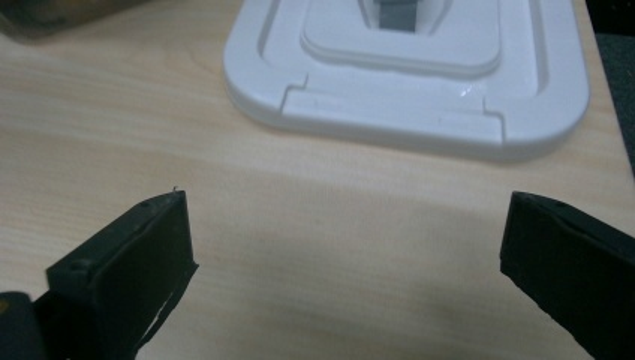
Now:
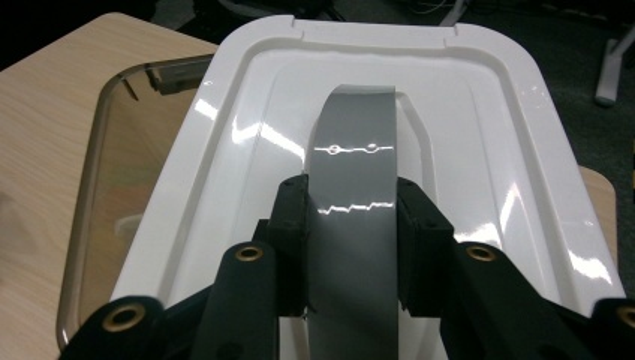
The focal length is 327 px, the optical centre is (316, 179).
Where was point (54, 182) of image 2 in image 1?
out of view
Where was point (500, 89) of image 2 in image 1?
out of view
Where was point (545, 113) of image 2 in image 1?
out of view
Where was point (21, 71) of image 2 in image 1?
out of view
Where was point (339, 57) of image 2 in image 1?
out of view
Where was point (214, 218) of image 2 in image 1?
out of view
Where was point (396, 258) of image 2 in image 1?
out of view
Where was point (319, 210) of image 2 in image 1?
out of view
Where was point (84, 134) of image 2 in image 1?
out of view
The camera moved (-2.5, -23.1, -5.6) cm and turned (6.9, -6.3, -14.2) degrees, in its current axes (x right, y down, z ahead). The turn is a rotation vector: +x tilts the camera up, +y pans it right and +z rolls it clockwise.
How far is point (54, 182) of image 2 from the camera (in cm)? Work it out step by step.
Match in image 1: out of view, so can't triangulate
Estimated depth ≈ 36.0 cm
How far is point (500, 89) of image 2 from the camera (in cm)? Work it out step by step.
Match in image 1: out of view, so can't triangulate
Estimated depth ≈ 18.0 cm
